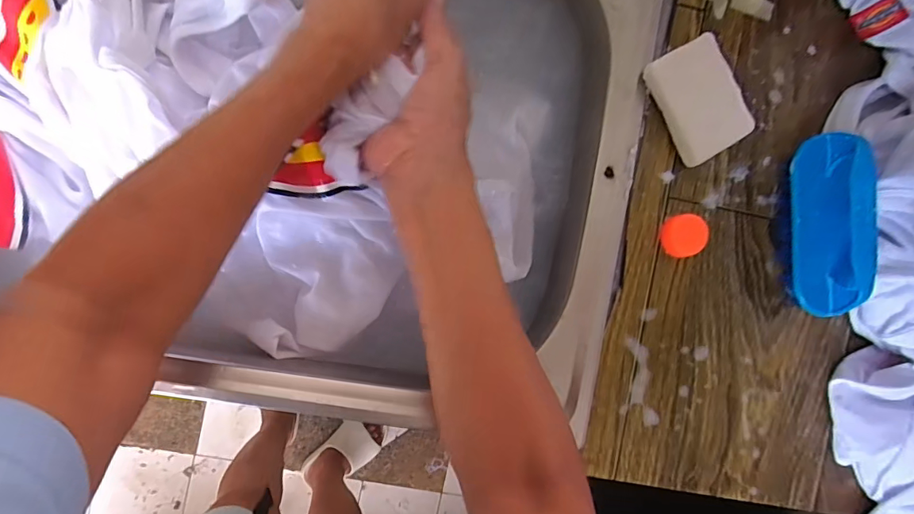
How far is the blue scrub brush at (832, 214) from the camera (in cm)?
34.7
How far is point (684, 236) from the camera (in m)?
0.344
